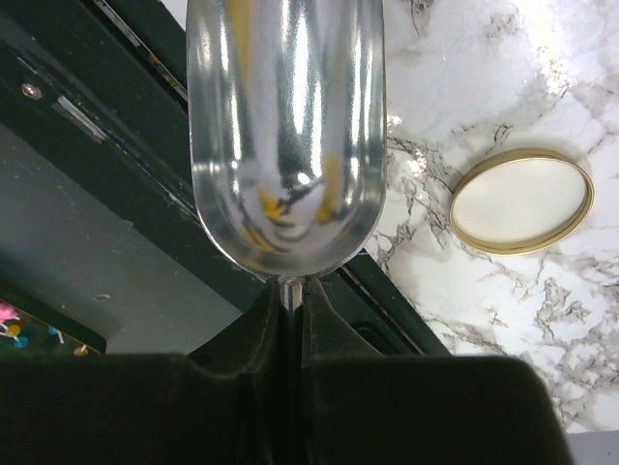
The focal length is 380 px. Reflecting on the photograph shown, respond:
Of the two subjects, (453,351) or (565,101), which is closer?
(565,101)

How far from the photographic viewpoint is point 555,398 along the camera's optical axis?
17.35 inches

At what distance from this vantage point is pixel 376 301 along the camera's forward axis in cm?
36.1

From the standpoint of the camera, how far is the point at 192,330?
443 millimetres

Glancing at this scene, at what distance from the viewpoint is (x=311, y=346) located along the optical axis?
80 millimetres

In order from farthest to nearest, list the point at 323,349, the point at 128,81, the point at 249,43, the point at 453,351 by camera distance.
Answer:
the point at 453,351 → the point at 128,81 → the point at 249,43 → the point at 323,349

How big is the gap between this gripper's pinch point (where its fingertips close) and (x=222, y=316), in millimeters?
286

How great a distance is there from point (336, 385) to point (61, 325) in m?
0.513

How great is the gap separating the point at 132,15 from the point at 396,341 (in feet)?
1.180

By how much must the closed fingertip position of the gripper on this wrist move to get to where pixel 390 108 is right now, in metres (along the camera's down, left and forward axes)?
(-0.094, -0.053, 0.077)

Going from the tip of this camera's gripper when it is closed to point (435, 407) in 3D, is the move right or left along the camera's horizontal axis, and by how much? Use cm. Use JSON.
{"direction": "right", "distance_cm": 1.6}

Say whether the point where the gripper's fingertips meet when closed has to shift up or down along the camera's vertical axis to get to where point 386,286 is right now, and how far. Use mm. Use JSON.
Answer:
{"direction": "down", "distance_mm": 27}

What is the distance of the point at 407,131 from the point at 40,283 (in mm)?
416

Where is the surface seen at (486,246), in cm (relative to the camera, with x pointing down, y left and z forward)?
(0.9, -13.2, 28.5)

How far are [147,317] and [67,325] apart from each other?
0.337 feet

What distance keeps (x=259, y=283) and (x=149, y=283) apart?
0.121m

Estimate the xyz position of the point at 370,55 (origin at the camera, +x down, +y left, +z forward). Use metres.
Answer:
(-0.052, -0.017, 0.110)

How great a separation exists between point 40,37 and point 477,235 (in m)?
0.315

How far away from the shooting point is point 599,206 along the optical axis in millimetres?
252

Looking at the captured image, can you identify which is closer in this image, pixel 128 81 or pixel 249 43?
pixel 249 43

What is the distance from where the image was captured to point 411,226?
11.31 inches

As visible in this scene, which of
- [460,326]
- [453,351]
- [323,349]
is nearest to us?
[323,349]

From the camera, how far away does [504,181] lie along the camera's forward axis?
24.6 cm

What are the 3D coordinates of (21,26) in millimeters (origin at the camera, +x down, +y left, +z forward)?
(-122, 171, 222)

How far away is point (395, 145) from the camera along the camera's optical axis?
24.2 centimetres

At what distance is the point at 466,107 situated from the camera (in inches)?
8.59

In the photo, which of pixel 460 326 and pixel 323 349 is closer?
pixel 323 349
